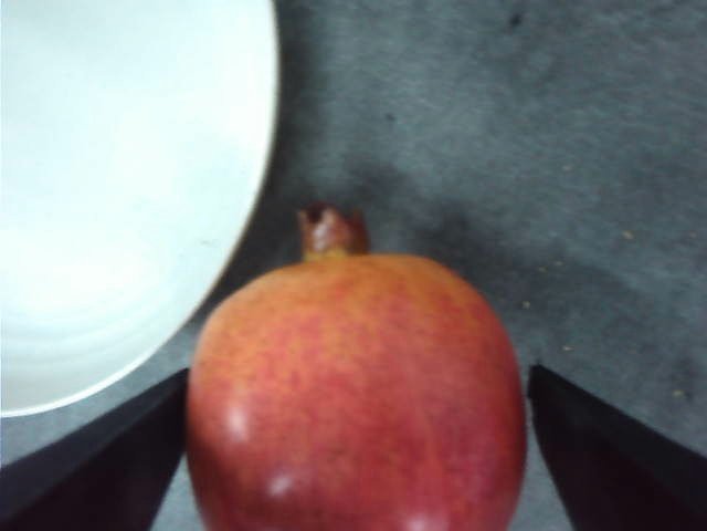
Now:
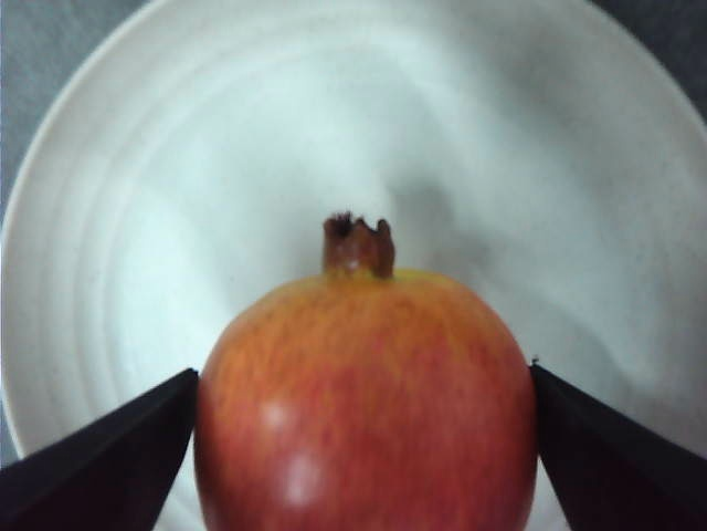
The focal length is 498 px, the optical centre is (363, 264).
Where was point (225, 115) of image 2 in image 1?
out of view
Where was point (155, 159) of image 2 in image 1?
out of view
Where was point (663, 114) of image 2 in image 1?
out of view
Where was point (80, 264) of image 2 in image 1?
out of view
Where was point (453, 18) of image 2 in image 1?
out of view
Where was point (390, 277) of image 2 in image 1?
moved
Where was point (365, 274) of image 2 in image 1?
moved
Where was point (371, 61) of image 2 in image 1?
out of view
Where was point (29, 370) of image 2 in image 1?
out of view
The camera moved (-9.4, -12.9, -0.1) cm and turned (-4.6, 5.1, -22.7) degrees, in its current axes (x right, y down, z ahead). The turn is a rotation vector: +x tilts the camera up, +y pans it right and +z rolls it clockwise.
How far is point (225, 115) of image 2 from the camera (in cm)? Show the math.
In image 1: out of view, so can't triangulate
Depth ≈ 15.4 cm
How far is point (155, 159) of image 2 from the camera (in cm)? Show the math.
In image 1: out of view, so can't triangulate
Depth ≈ 15.6 cm
